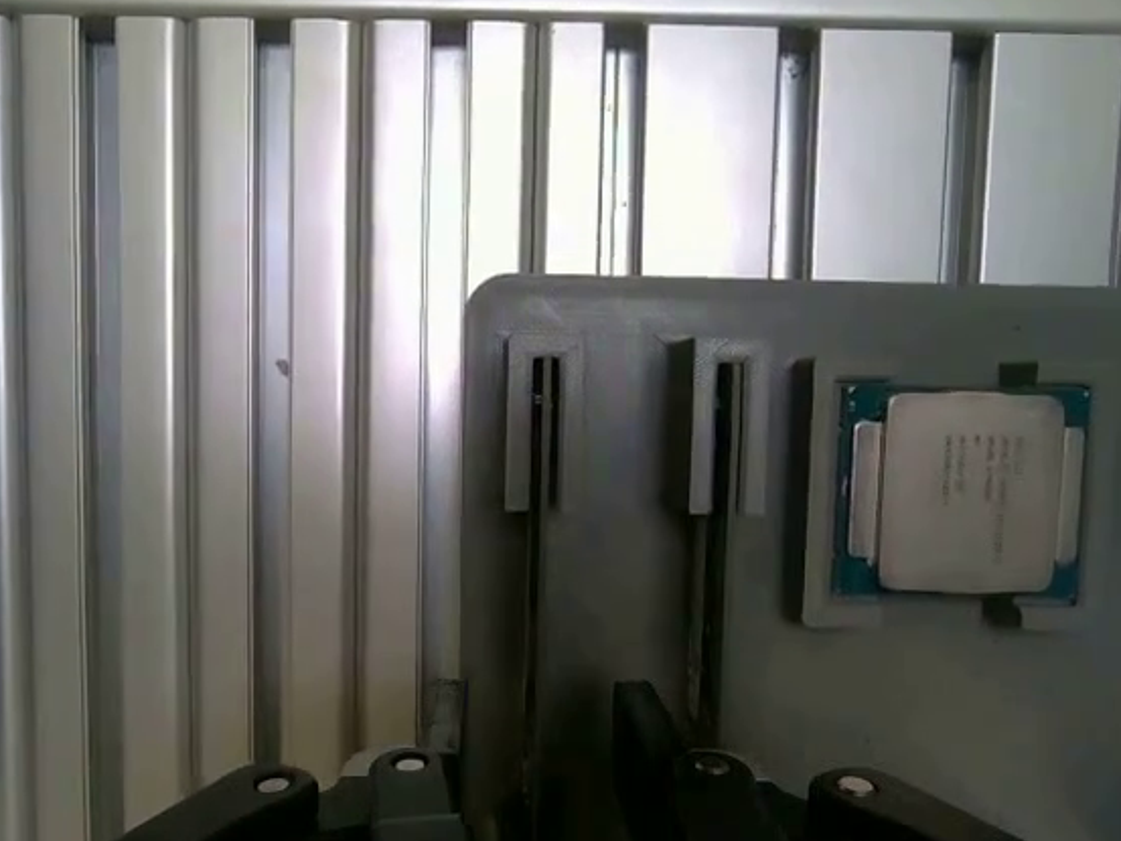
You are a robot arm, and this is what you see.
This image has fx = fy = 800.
Is the processor chip located at (959, 481) small enough across to fit a 1 in opening?
No.
Quick one: depth of the processor chip located at (959, 481), in inches? Leave out the unit.
6.5
